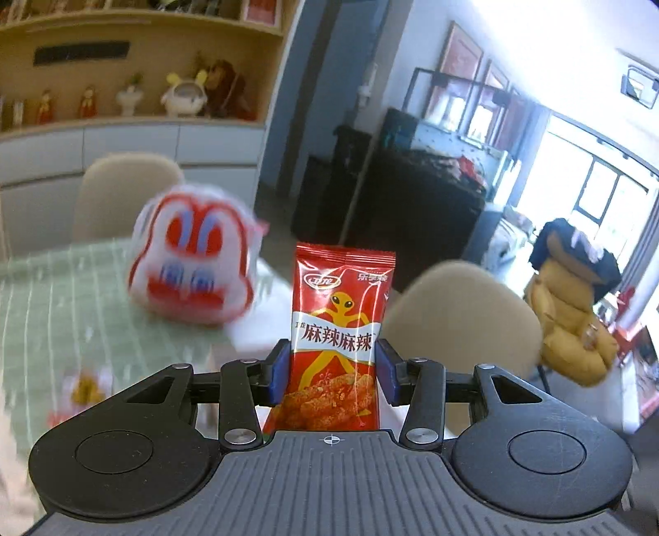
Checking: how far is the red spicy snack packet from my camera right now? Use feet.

0.5

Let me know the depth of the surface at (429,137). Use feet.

6.9

